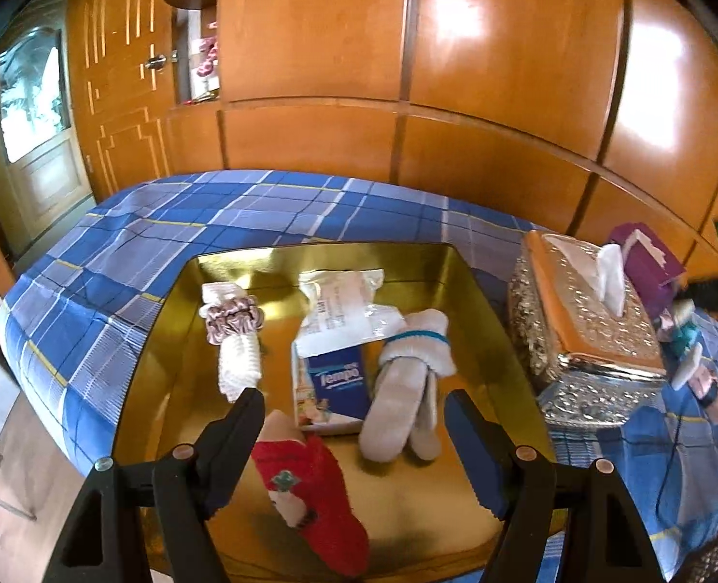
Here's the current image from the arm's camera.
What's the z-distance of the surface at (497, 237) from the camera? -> From the lens, the surface at (497, 237) is about 42.0 cm away.
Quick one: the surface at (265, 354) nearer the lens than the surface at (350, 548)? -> no
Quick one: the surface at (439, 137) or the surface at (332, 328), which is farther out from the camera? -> Comparing how far the surface at (332, 328) and the surface at (439, 137) are from the camera, the farther is the surface at (439, 137).
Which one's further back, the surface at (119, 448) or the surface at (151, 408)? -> Between the surface at (119, 448) and the surface at (151, 408), the greater distance from the camera belongs to the surface at (151, 408).
